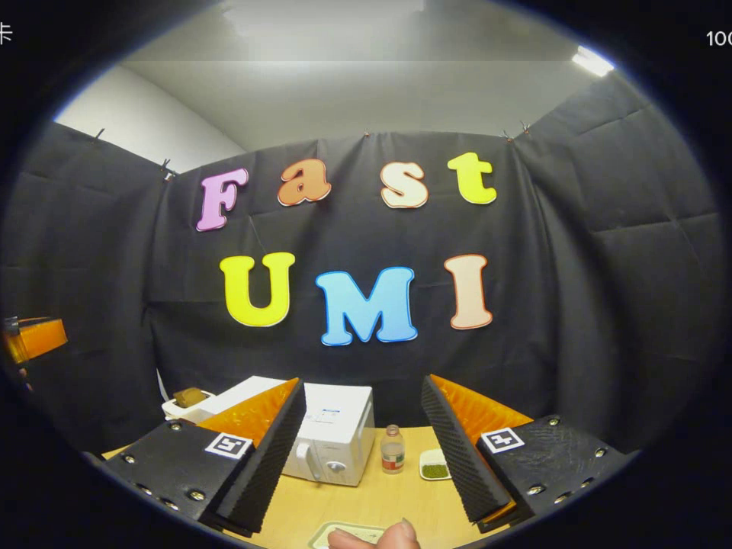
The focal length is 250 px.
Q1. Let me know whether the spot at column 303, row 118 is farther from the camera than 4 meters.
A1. no

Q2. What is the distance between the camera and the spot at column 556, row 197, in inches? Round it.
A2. 25 inches

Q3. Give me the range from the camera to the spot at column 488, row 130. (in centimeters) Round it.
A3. 203 centimeters

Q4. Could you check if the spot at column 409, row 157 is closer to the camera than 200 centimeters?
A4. yes

